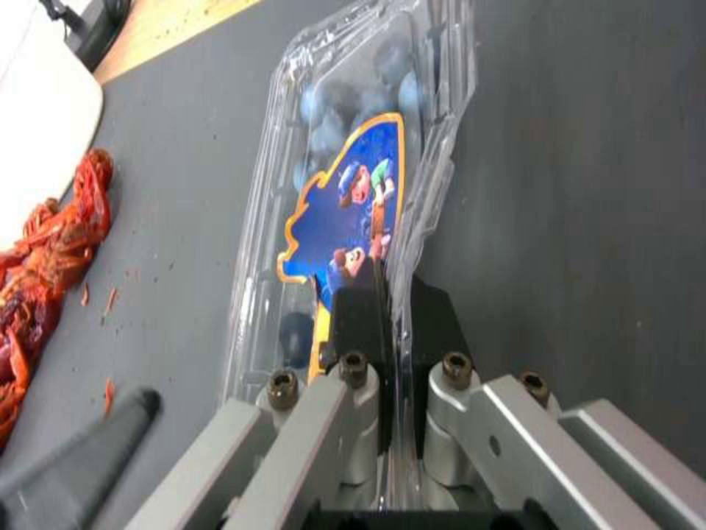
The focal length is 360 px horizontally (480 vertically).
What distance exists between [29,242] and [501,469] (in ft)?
1.49

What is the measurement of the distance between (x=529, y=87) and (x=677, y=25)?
2.10 inches

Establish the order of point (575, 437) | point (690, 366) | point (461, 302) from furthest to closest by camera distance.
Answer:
1. point (461, 302)
2. point (690, 366)
3. point (575, 437)

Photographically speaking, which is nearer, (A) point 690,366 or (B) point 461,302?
(A) point 690,366

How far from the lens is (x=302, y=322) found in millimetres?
167

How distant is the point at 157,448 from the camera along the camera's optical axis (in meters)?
0.21

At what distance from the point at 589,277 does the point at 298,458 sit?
115mm

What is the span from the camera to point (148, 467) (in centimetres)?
20.6

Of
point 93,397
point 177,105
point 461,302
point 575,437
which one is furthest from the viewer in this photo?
point 177,105

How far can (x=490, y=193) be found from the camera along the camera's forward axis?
0.15 m

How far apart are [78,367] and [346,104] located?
265 mm

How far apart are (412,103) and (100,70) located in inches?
22.38

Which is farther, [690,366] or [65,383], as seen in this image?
[65,383]

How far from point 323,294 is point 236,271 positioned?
0.299 feet

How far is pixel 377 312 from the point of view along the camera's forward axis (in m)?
0.11

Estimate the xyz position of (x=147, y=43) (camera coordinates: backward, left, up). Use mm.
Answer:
(-453, 267, 218)

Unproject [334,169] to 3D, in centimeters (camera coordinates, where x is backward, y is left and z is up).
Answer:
(-16.6, 0.9, 3.4)

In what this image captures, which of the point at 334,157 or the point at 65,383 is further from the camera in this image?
the point at 65,383

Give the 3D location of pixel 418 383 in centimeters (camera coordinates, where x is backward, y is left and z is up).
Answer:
(-9.6, -1.7, -2.3)

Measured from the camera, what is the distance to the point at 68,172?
0.41 meters

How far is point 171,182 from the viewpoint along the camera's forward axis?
297mm

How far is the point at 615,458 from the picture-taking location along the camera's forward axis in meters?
0.07

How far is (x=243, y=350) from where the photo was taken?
7.47 inches
